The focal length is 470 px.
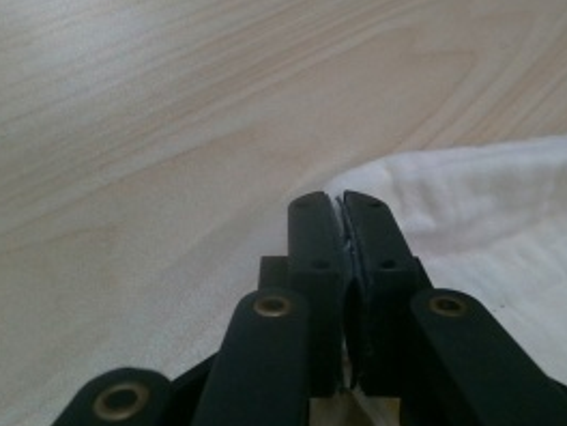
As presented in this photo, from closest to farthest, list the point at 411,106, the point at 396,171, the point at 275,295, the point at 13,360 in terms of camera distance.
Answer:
the point at 275,295 → the point at 13,360 → the point at 396,171 → the point at 411,106

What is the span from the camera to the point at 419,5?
0.565ft

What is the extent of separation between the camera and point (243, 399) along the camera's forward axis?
0.054 meters

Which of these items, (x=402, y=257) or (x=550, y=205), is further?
(x=550, y=205)

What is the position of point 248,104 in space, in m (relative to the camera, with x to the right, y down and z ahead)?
(-0.010, -0.032, 0.136)

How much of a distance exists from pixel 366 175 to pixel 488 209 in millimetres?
31

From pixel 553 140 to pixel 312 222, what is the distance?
0.101 metres

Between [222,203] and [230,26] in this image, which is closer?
[222,203]

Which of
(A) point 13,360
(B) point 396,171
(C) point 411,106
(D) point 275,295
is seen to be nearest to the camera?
(D) point 275,295

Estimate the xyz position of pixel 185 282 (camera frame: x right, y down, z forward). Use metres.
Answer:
(-0.022, 0.016, 0.108)

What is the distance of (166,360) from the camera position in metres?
0.099

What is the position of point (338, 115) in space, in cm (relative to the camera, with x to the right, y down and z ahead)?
(1.7, -2.9, 13.9)

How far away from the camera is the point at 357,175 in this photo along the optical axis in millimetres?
118

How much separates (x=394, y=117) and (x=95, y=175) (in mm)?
87

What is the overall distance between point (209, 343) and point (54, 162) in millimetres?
61

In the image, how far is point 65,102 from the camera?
5.04 inches

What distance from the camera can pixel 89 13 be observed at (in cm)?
14.6

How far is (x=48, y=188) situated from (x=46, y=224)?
1.0cm

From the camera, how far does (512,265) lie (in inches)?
4.10

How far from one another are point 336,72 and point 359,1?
4.0 centimetres

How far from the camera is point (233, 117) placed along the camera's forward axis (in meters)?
0.133

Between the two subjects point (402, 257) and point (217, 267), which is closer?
point (402, 257)

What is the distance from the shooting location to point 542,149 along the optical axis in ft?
0.428
